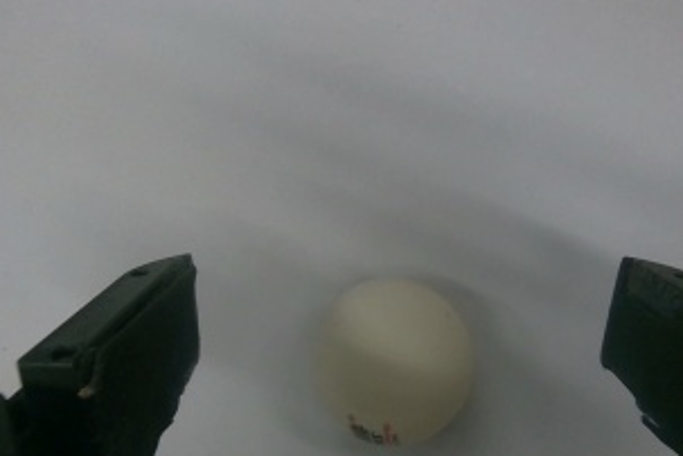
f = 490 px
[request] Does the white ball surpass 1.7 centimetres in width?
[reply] yes
